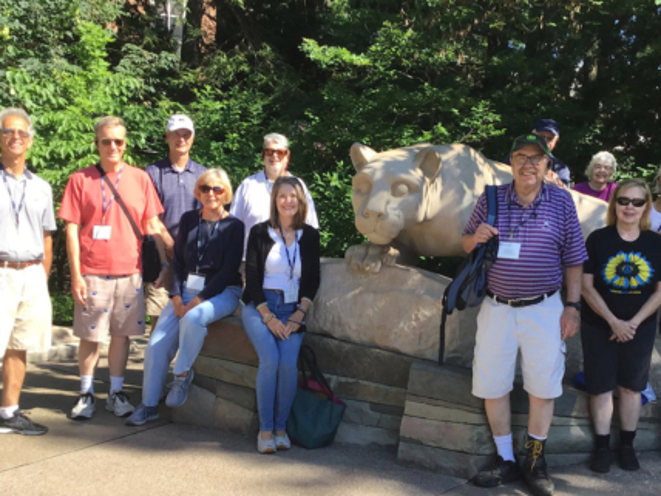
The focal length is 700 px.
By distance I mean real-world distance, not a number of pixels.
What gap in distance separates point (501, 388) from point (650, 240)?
1.12m

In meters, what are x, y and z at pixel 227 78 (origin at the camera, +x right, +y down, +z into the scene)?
(-1.61, -2.68, 11.21)

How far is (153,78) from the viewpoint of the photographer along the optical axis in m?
11.0

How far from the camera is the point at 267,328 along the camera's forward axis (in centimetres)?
398

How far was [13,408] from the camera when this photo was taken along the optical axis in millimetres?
4301

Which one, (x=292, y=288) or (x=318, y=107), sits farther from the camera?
(x=318, y=107)

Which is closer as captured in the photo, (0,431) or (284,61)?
(0,431)

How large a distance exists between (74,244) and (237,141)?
192 inches

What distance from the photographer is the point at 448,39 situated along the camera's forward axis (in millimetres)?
8303

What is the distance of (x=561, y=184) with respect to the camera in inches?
170

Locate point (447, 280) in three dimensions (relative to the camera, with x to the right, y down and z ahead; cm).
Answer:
(72, 20, 428)

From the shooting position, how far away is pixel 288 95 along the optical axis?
437 inches

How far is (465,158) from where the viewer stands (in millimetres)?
4277

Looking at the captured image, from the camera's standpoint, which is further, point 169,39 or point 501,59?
point 169,39

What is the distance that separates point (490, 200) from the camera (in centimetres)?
347

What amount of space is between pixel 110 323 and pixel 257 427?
113cm

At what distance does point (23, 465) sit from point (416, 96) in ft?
19.0

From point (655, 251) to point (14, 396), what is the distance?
3.74 meters

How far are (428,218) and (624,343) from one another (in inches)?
51.1

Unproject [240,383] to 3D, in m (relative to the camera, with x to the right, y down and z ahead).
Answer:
(-0.56, 0.85, 4.44)

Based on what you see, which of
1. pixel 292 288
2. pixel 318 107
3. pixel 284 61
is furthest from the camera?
pixel 284 61

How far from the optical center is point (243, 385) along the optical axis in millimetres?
4426

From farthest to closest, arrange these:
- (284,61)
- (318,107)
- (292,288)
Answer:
(284,61)
(318,107)
(292,288)
